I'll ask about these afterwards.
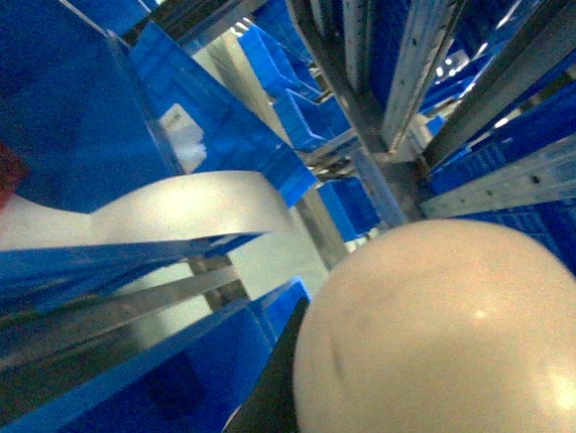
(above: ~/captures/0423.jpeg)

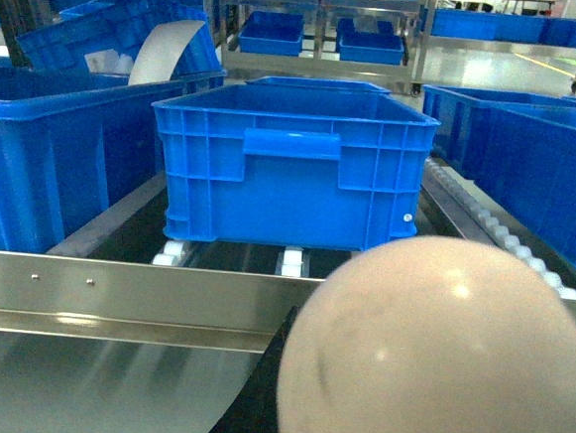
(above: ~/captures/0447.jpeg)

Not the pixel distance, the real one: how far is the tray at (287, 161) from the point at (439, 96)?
77.8 cm
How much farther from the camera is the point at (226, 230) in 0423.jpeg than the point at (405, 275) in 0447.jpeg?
44.0 cm
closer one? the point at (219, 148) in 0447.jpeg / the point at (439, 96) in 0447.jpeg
the point at (219, 148) in 0447.jpeg
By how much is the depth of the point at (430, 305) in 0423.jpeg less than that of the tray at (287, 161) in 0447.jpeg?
37.3 cm
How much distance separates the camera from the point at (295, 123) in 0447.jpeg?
42.0 cm
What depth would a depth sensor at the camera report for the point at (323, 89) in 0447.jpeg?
83.2 cm
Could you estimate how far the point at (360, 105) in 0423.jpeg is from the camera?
100.1 cm
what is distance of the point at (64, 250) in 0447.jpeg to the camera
42.4 cm
